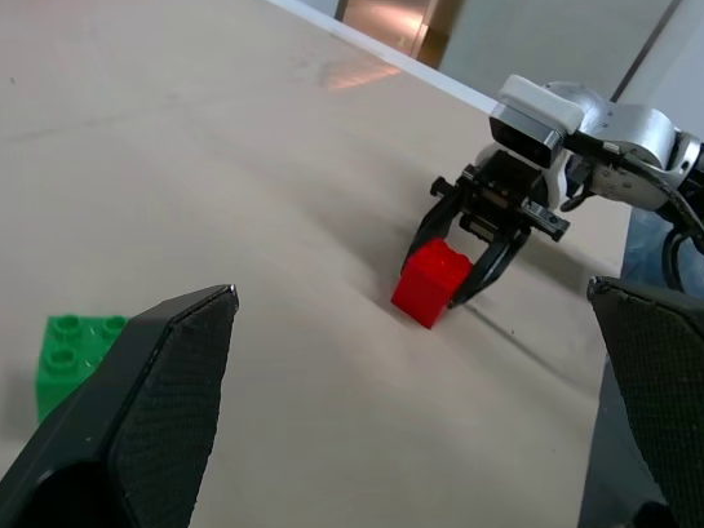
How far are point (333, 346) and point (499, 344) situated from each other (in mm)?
108

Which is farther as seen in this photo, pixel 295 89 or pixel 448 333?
pixel 295 89

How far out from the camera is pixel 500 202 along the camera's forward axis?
32.4 cm

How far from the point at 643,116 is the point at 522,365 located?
19.2cm

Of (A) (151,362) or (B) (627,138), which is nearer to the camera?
(A) (151,362)

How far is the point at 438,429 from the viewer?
243 millimetres

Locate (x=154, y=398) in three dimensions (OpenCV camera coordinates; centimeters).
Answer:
(-2.6, 1.8, 6.7)

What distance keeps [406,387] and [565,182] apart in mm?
179

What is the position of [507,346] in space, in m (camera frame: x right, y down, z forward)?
(0.095, 0.051, 0.308)

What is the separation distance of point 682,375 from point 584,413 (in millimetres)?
236

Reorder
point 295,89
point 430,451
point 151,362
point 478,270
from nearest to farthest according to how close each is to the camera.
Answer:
point 151,362 → point 430,451 → point 478,270 → point 295,89

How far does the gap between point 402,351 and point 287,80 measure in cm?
37.4

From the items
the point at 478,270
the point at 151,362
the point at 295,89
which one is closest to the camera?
the point at 151,362

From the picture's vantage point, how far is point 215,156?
37.9cm

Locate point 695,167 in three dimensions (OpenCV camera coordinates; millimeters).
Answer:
(233, -66, 336)

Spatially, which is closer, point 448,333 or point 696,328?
point 696,328

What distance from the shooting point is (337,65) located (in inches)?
25.47

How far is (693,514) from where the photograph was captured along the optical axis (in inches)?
2.63

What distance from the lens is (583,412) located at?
0.282 metres

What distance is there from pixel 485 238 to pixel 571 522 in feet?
0.611

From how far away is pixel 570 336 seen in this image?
1.106 ft

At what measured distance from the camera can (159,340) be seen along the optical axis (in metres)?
0.073

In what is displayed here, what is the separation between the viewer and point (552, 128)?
0.272m
